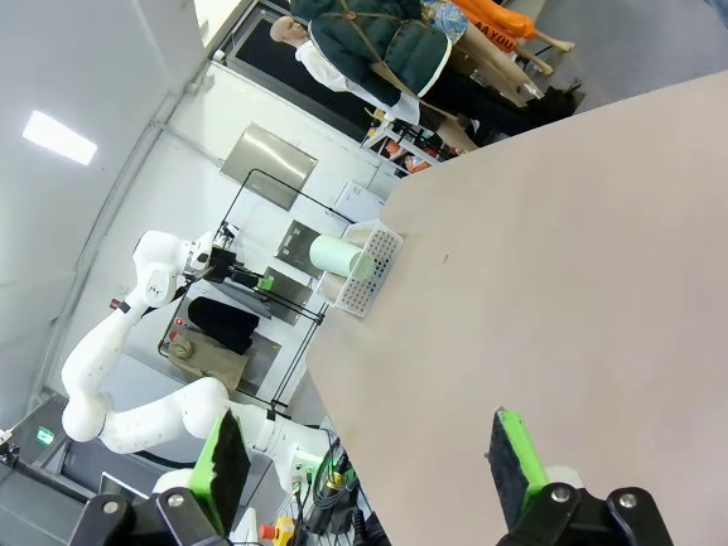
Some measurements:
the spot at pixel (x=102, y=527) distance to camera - 75 millimeters.
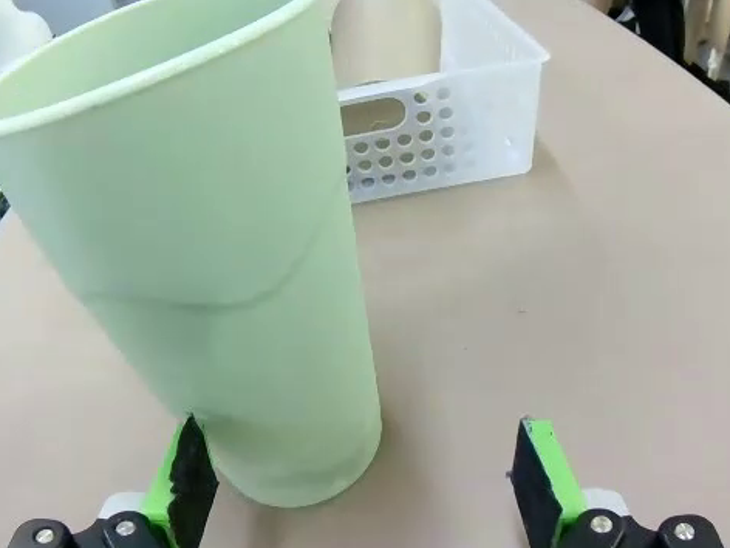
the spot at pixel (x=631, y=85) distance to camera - 384 millimeters.
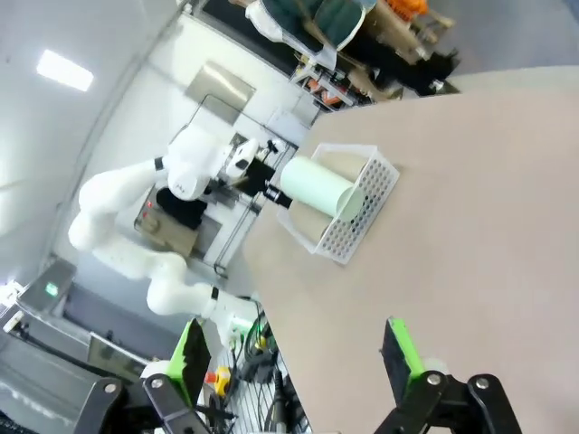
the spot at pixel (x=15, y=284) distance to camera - 2764 millimeters.
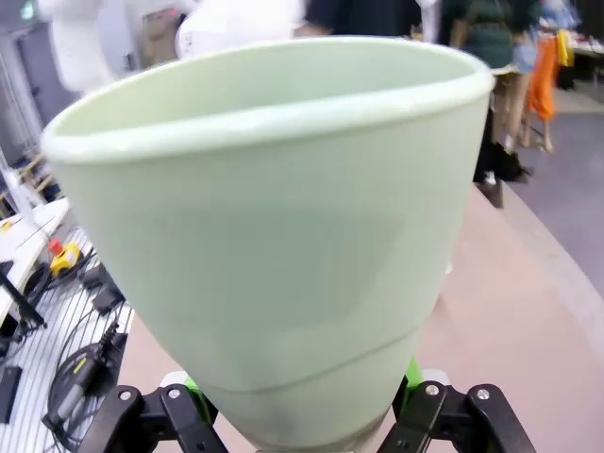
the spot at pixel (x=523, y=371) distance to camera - 305 millimeters.
